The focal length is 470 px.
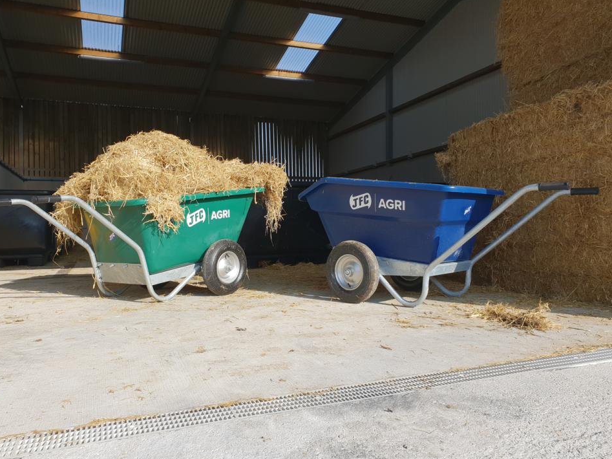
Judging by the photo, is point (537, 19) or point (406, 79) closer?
point (537, 19)

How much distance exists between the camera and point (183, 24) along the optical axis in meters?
11.0

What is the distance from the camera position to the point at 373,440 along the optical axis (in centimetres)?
143

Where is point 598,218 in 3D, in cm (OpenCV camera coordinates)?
(231, -9, 368)

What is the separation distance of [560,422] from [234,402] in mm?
1111

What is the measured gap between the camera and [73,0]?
32.6 ft

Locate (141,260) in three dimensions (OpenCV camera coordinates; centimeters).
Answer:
(-127, 24, 366)

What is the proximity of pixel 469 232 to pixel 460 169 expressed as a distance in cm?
177

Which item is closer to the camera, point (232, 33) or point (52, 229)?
point (52, 229)

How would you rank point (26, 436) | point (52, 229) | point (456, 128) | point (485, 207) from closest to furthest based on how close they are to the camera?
point (26, 436) < point (485, 207) < point (52, 229) < point (456, 128)

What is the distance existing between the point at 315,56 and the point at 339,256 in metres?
10.1

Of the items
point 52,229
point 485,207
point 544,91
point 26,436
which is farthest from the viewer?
point 52,229

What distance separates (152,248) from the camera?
374 centimetres

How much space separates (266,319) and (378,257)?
3.80ft

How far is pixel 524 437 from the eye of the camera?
4.68 feet

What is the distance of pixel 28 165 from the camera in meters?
14.4

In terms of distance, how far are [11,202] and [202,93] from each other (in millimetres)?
11167

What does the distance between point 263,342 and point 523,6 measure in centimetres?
482

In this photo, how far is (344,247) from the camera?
3.86 m

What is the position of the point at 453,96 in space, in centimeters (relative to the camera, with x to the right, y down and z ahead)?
(339, -305, 1084)

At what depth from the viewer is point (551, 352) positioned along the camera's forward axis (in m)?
2.34

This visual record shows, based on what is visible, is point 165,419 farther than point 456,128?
No

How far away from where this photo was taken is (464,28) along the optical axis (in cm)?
1044
